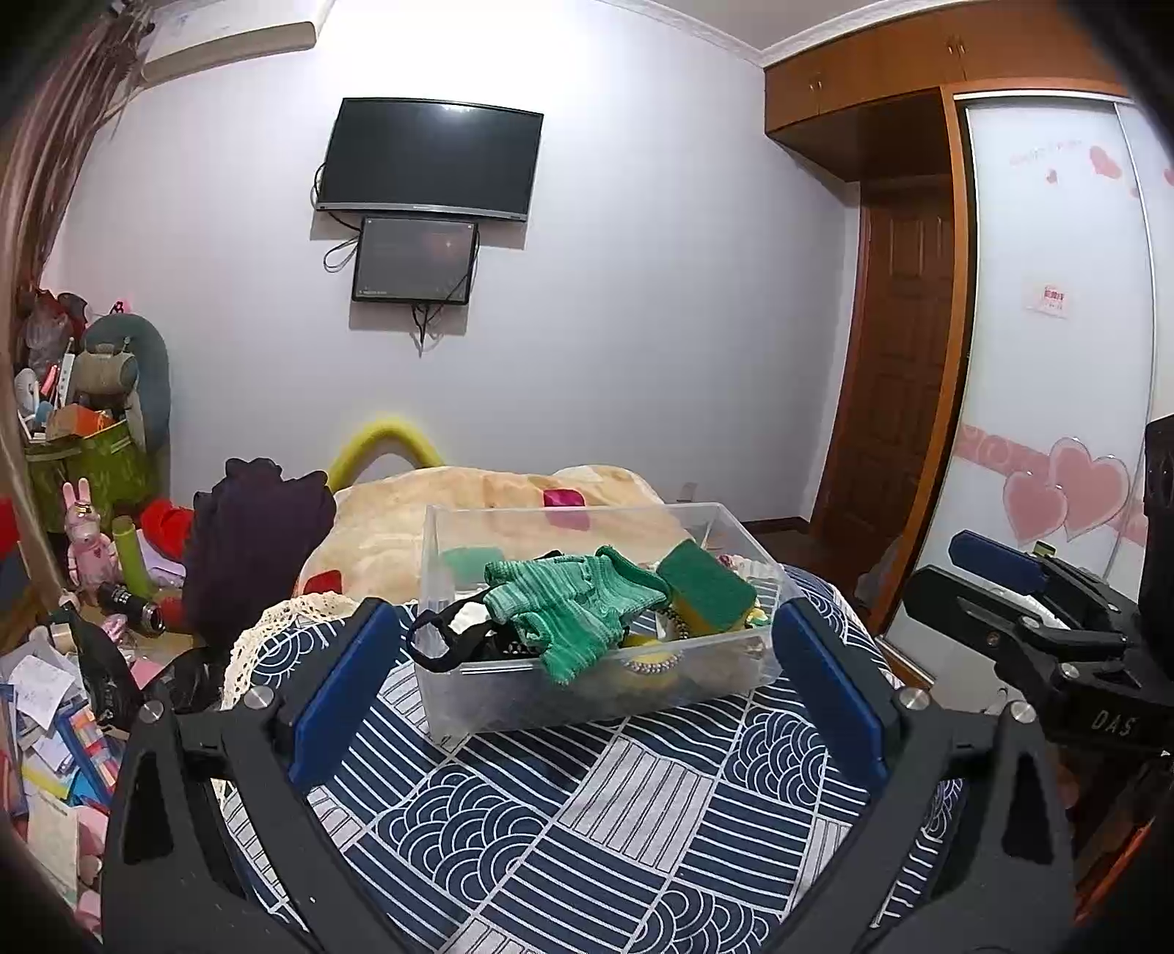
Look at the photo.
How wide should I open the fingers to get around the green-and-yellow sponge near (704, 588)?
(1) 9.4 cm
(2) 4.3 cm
(2) 4.3 cm
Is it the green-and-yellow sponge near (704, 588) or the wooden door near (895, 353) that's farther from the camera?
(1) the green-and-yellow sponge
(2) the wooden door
(2) the wooden door
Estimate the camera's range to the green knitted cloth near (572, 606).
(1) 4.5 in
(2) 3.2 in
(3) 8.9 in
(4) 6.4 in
(3) 8.9 in
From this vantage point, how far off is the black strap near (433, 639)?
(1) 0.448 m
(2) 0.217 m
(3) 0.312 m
(2) 0.217 m
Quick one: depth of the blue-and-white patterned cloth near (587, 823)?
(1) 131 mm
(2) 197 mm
(2) 197 mm
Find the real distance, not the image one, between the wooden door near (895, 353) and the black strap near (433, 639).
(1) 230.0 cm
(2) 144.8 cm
(1) 230.0 cm
